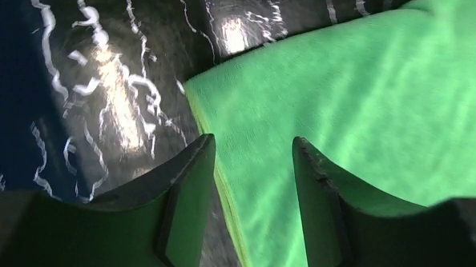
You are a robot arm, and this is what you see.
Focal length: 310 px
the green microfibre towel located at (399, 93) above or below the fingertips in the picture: Above
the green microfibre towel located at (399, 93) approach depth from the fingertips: 4 inches
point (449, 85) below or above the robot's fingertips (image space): Above
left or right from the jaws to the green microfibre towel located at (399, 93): Right
